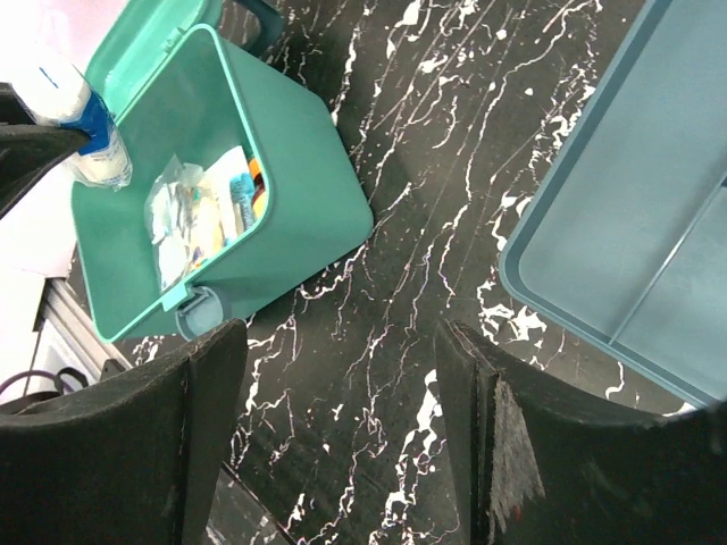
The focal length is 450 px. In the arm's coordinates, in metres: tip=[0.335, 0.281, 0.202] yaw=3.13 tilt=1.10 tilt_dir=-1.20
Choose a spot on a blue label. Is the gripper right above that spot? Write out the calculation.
Blue label: pixel (94, 122)
Where the gripper would land: (506, 322)
Error right in the image ≈ -0.155 m
Error up in the image ≈ 0.107 m
Image right, in the arm's axes = (cos(yaw), sin(yaw)) = (cos(3.13), sin(3.13)) = (-1.000, 0.012)
Image up, in the arm's axes = (-sin(yaw), cos(yaw)) = (-0.012, -1.000)
Move = error right × image right + error up × image up = -0.155 × (-1.000, 0.012) + 0.107 × (-0.012, -1.000) = (0.154, -0.109) m
New position = tip + move = (0.335, 0.281) + (0.154, -0.109) = (0.489, 0.172) m
Length of the move = √(0.154² + (-0.109)²) = 0.189 m
Lined up (within 0.02 m)? 0.189 ≥ 0.02, so no
